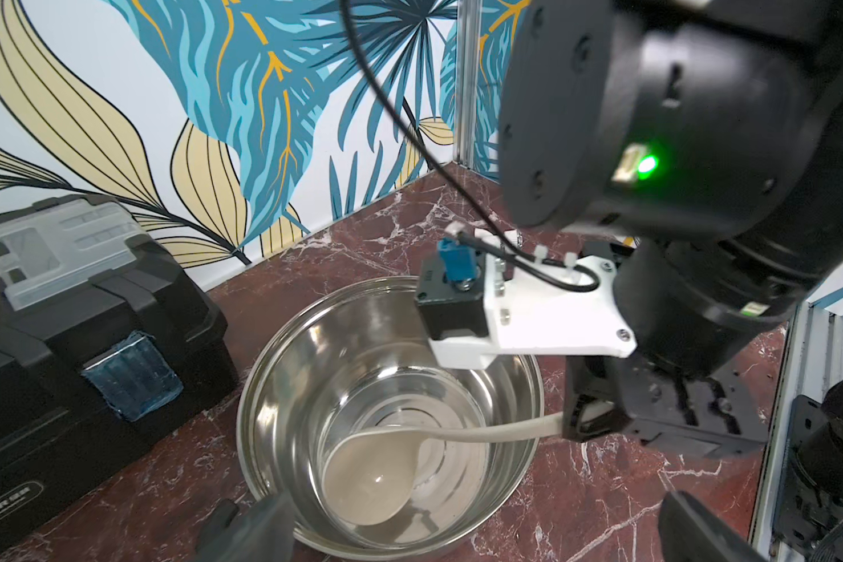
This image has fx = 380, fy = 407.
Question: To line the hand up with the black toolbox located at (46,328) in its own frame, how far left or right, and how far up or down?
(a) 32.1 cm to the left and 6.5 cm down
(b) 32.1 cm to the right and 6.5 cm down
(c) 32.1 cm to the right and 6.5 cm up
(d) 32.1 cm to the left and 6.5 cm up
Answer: a

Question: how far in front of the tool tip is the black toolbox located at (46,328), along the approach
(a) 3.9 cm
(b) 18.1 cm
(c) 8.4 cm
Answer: b

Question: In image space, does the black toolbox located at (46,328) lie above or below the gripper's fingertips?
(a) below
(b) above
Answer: b

